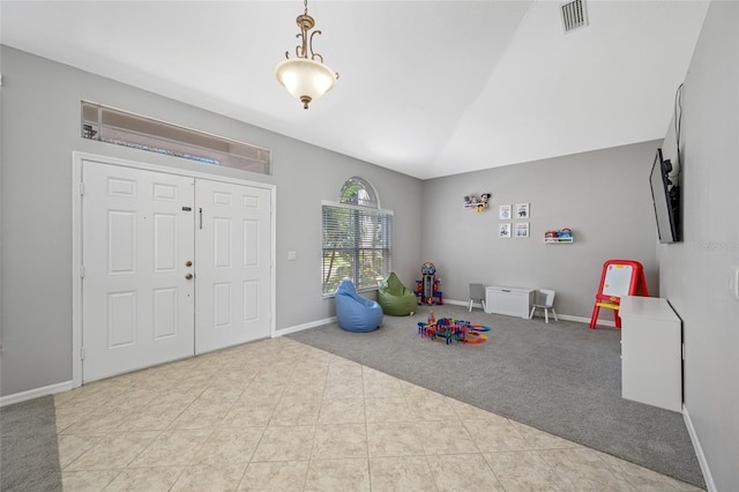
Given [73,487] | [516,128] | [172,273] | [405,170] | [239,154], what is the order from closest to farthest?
[73,487], [172,273], [239,154], [516,128], [405,170]

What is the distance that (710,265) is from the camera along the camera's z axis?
1.65 m

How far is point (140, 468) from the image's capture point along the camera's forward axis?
5.82 feet

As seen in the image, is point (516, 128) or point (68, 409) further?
point (516, 128)

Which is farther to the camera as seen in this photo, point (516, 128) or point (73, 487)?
point (516, 128)

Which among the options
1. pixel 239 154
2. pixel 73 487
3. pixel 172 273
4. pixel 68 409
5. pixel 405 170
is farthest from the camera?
pixel 405 170

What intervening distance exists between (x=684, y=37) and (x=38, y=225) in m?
6.04

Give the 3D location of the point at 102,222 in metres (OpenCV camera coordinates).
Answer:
(-2.55, -0.23, 2.89)

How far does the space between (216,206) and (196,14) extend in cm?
192

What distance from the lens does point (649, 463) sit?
70.0 inches

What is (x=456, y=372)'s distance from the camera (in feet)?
10.1

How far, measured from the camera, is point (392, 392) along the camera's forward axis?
8.79ft

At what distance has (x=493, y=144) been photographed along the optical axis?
524cm

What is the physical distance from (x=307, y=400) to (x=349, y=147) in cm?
378

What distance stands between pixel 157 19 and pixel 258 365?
3.26 meters

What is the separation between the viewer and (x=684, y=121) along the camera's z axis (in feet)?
8.70

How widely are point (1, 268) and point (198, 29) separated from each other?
2515 millimetres

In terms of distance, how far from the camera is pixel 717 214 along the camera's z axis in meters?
1.53

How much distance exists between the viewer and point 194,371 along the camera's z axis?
3.11 m

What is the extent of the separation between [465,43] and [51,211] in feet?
14.0

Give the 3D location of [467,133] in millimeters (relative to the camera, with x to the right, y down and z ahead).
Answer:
(1621, -1870, 5031)

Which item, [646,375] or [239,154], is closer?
[646,375]

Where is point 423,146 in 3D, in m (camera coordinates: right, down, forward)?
(0.94, -1.76, 5.32)
